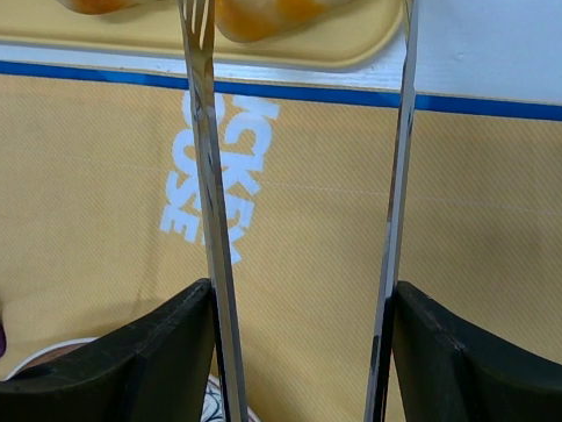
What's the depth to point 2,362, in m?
0.316

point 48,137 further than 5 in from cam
Yes

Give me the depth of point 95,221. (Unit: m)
0.281

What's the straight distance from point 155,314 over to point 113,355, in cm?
2.6

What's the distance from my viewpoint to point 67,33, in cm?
26.8

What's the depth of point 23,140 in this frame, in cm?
28.6

